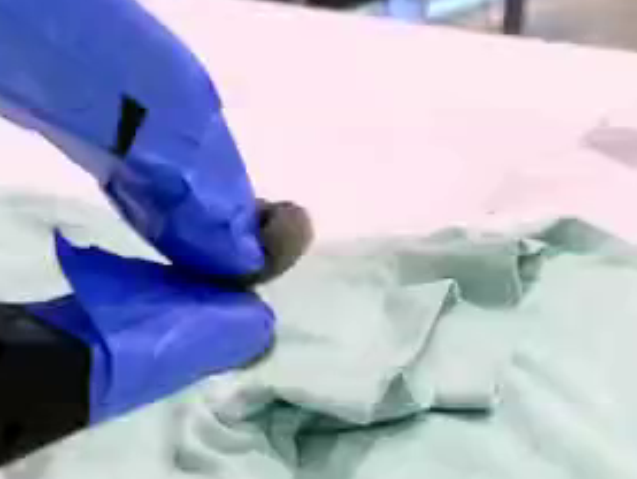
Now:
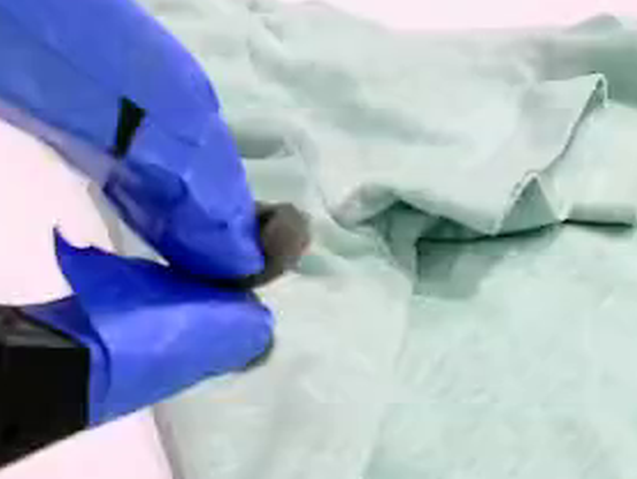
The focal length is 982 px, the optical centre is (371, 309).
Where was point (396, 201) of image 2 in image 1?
[275, 399]
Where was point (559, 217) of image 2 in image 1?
[424, 406]
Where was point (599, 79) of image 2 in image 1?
[450, 283]
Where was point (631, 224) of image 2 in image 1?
[487, 410]
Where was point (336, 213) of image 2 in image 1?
[219, 411]
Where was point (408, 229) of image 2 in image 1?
[286, 424]
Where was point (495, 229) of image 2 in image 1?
[367, 419]
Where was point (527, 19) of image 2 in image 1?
[387, 233]
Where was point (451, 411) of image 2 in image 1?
out of view
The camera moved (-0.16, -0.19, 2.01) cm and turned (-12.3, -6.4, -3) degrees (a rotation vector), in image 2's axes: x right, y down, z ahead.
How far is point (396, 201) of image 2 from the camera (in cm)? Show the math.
Same point in image 1: (275, 399)
Lens distortion: too large to triangulate
Depth by eye ~ 21.7 cm
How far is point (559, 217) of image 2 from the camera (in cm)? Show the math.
Same point in image 1: (424, 406)
Lens distortion: too large to triangulate
Depth by eye ~ 21.3 cm
